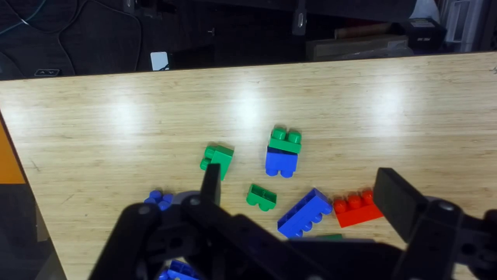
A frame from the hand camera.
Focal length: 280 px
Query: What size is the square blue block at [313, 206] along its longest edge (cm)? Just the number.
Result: 13.3
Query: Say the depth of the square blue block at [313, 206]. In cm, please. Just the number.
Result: 62.5
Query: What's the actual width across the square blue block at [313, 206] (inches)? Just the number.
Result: 2.3
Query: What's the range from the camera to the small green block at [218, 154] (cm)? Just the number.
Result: 59.4
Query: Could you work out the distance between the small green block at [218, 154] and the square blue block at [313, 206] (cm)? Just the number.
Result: 23.7
